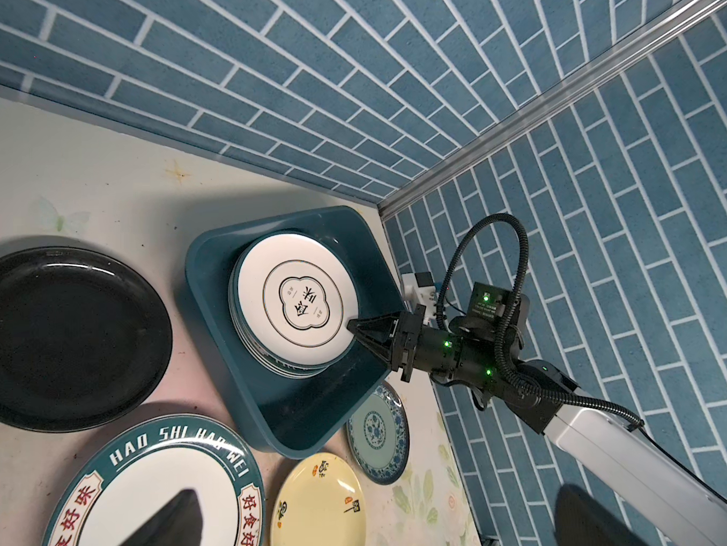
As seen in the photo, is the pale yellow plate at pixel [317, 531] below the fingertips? yes
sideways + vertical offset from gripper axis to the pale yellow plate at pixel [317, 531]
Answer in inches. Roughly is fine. left 3 in, then down 14 in
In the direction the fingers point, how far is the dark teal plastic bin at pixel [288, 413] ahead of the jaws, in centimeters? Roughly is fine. 29 cm
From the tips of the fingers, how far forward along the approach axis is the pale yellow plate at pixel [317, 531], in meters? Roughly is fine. 0.21 m
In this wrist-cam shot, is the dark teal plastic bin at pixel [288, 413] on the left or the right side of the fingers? left
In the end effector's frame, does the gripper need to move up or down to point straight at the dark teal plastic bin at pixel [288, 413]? down
